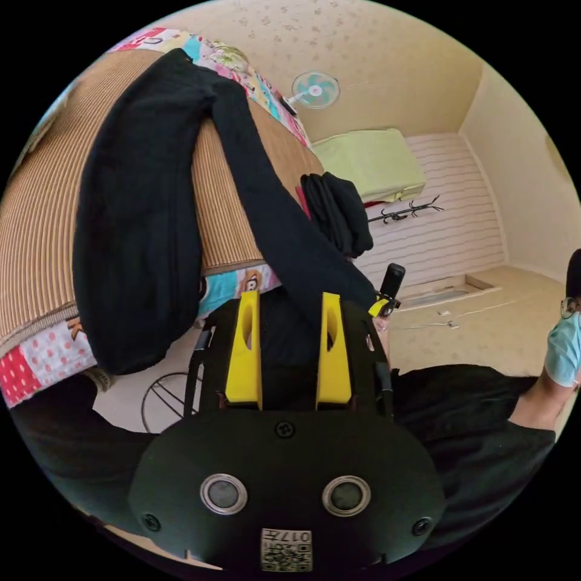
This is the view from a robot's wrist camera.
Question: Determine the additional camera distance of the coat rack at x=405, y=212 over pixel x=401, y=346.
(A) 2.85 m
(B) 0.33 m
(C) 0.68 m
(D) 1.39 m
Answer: C

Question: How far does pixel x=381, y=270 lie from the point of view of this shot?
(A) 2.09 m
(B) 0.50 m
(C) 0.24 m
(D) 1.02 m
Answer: A

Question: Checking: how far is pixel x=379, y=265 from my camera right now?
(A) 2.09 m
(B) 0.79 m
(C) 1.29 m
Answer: A

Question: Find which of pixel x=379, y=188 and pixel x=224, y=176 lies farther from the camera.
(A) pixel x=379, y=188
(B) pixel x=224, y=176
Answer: A

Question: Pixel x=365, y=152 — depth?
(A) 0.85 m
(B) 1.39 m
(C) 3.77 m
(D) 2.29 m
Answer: B

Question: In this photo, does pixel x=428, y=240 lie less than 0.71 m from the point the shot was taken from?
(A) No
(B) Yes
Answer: A

